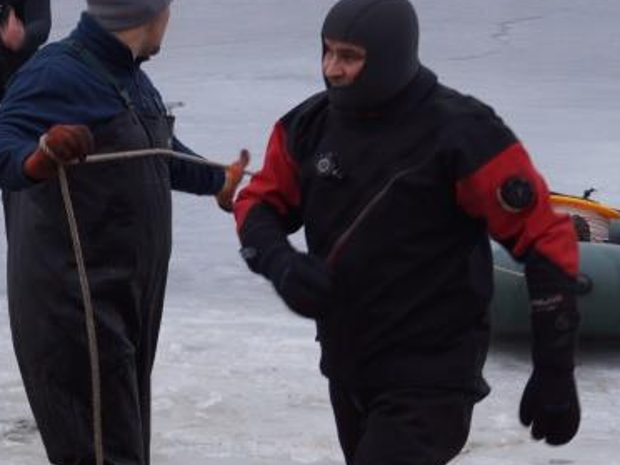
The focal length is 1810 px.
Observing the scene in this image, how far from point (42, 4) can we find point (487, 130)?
13.9 feet

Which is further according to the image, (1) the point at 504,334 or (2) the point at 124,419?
(1) the point at 504,334

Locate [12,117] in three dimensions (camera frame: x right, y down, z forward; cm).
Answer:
(-72, -28, 437)

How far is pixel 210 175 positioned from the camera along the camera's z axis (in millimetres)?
4706

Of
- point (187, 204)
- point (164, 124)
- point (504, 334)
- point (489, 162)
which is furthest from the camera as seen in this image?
point (187, 204)

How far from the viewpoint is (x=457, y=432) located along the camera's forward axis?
4070mm

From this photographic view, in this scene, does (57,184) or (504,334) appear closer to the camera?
(57,184)

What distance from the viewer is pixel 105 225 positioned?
173 inches

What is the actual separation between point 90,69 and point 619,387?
3.15 metres

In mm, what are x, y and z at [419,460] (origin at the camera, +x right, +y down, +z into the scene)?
(238, 499, 3988)

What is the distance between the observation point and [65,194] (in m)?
4.29

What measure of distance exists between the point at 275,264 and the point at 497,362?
323 centimetres

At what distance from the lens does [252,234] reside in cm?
411

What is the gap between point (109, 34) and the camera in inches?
174

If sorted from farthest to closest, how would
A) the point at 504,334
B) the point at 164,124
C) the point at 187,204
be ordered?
the point at 187,204 → the point at 504,334 → the point at 164,124

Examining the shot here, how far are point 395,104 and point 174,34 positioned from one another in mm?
13807

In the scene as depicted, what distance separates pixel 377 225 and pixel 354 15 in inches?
18.1

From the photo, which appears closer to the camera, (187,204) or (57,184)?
(57,184)

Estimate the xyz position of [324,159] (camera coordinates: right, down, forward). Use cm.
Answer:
(3, -16, 404)

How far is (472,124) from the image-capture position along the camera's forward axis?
3.94 m

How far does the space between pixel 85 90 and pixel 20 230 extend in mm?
381

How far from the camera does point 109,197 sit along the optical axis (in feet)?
14.4

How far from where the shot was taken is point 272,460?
5981mm
